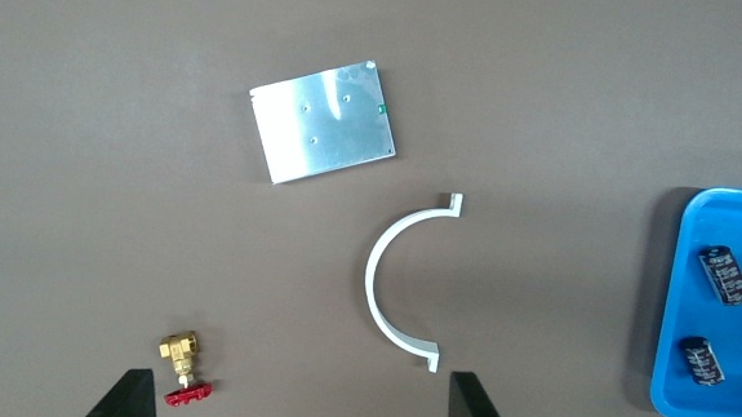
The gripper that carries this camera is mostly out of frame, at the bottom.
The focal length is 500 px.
Looking at the image, how far left or right of the fingertips is the brass valve at (182,355), in inches?
Answer: 6.2 inches to the left.
What's the approach distance from the fingertips to the brass valve at (182,355), in inches?
Answer: Around 14.8 inches.
